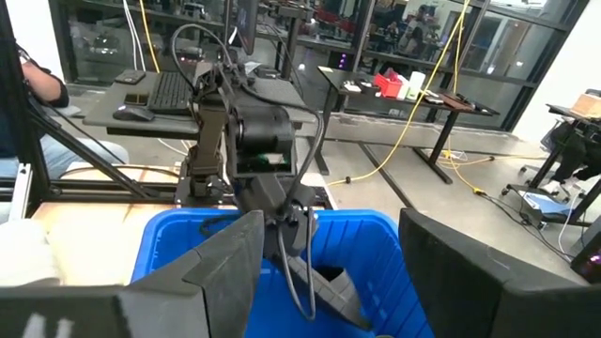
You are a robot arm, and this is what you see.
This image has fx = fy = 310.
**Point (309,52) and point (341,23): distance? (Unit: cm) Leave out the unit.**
55.3

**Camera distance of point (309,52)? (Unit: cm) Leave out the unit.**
371.1

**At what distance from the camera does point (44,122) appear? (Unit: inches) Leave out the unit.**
25.5

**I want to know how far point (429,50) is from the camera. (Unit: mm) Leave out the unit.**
4036

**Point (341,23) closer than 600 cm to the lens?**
Yes.

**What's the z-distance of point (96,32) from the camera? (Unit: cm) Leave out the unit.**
334.8

